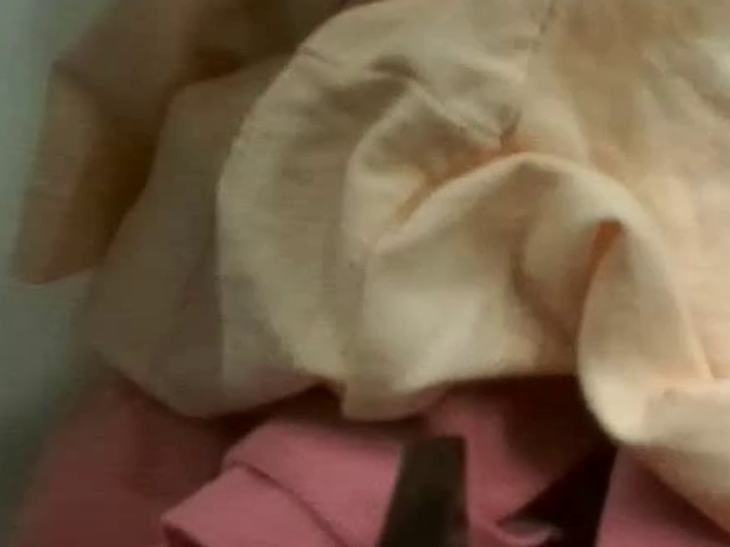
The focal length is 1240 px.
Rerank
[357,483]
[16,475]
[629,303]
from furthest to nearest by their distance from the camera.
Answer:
1. [16,475]
2. [357,483]
3. [629,303]

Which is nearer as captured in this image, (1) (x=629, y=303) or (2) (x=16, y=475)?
(1) (x=629, y=303)

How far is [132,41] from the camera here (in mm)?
205

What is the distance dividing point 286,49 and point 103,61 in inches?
1.24

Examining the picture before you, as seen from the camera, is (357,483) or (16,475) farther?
(16,475)

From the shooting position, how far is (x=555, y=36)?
175mm

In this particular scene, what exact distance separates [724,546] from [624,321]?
0.05 m

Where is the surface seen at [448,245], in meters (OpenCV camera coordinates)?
(0.012, -0.004, 0.175)

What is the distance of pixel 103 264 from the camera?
0.764 feet

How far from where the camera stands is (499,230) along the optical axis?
17.5cm

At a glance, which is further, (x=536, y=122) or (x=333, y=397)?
(x=333, y=397)

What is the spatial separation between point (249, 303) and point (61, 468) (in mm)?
67

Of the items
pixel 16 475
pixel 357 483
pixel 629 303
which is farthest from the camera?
pixel 16 475

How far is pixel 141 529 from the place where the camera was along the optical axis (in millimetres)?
223

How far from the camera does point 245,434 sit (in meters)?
0.23

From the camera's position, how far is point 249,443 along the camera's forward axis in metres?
0.20

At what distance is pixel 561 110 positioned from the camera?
6.97 inches

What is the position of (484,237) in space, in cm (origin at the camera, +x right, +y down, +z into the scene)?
(1.7, -0.5, 17.5)

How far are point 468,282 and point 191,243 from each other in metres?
0.05

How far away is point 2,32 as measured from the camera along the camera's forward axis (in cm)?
20.0

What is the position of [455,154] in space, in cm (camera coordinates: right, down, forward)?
(1.3, -1.7, 17.6)

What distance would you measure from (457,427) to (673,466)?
0.116ft

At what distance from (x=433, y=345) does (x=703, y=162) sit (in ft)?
0.16
